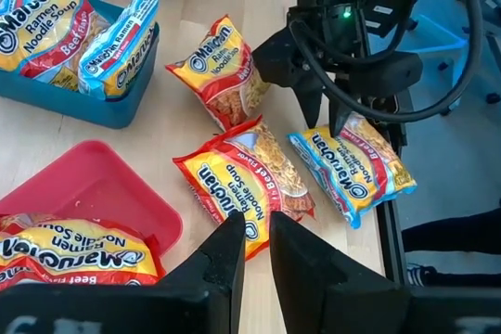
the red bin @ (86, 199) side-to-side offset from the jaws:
left by 158 mm
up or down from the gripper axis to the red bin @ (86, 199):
down
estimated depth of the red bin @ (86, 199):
314 mm
